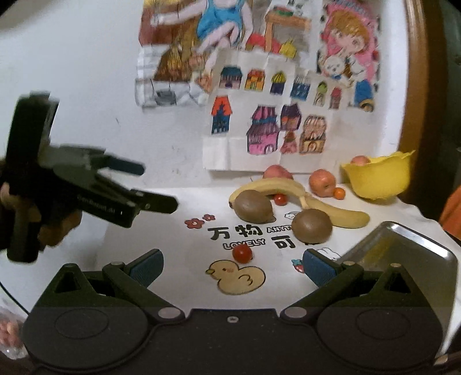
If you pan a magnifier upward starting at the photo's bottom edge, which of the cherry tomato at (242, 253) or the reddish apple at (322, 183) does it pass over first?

the cherry tomato

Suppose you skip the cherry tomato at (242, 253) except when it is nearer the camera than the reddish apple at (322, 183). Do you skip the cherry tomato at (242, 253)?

no

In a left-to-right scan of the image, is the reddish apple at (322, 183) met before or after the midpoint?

after

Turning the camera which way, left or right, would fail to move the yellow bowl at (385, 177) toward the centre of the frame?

left

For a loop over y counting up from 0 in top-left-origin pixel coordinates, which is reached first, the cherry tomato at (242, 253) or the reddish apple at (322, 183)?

the reddish apple

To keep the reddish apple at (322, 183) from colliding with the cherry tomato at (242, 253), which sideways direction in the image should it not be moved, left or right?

left

